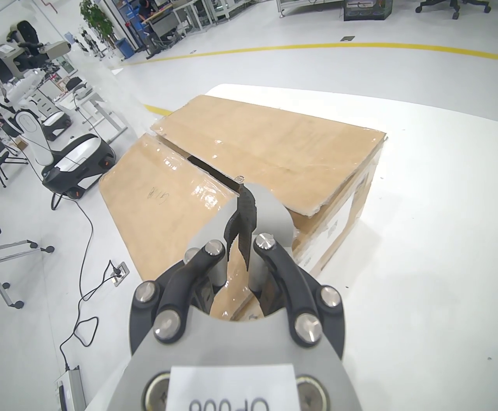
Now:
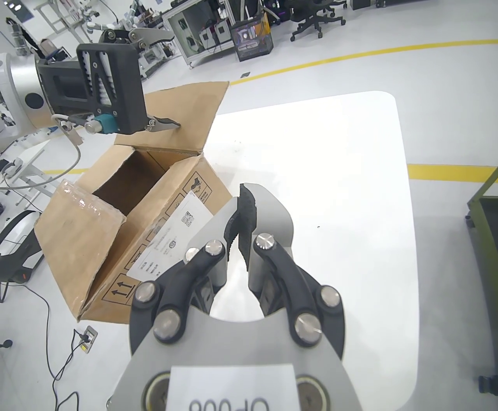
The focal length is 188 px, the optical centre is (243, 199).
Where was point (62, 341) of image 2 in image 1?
[97, 266]
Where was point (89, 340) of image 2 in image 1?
[120, 275]
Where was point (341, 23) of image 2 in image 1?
[485, 10]
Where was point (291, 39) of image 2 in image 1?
[417, 10]
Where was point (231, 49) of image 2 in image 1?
[337, 3]
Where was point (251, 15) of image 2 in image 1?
out of view
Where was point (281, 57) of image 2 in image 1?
[399, 28]
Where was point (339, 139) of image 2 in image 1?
out of view
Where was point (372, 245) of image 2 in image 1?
out of view
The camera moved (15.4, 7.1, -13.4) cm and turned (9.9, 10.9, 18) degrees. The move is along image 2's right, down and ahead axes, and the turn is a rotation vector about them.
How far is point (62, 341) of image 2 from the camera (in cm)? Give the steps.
Same point in image 1: (97, 266)
Lens distortion: too large to triangulate
Depth by eye ≈ 108.0 cm
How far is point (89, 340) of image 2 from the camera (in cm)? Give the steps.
Same point in image 1: (120, 275)
Lens distortion: too large to triangulate
Depth by eye ≈ 102.2 cm
